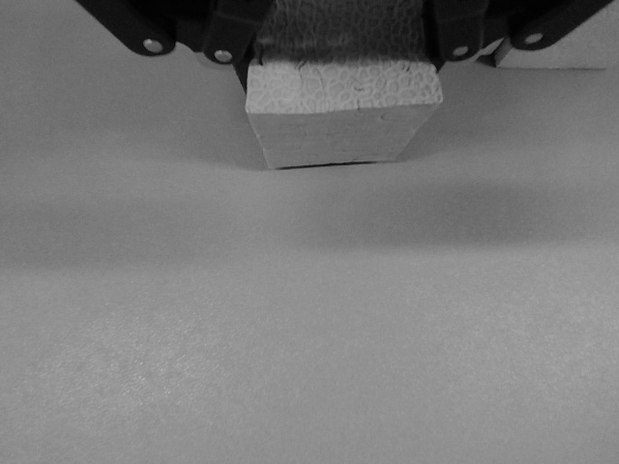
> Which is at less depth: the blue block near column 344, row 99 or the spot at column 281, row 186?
The blue block near column 344, row 99.
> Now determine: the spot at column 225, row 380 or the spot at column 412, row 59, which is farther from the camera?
The spot at column 225, row 380.
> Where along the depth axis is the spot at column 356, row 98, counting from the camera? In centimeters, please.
11.6 cm.
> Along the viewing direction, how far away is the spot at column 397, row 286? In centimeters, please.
17.7 cm.
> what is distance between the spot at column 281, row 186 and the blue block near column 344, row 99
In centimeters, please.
7.4 cm.
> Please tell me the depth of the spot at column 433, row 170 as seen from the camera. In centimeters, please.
18.8 cm.
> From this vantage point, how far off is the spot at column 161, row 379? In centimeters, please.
16.7 cm.
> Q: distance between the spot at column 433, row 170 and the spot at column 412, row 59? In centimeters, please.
7.9 cm.
